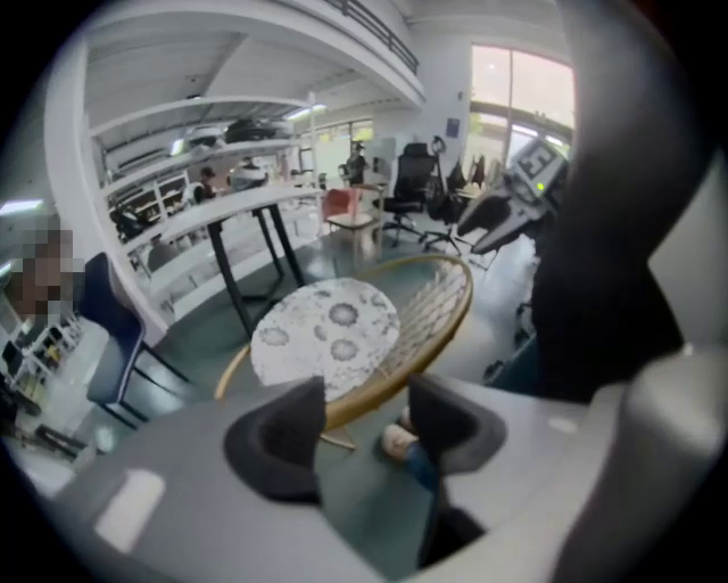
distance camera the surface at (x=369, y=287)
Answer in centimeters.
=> 55.1 centimeters
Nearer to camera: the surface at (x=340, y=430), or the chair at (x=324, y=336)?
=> The chair at (x=324, y=336)
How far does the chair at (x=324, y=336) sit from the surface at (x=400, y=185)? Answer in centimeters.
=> 216.0 centimeters
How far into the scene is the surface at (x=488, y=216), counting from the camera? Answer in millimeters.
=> 239 millimeters
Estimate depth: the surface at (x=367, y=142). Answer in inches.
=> 141.7 inches
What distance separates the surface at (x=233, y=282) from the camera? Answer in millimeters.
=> 749 millimeters
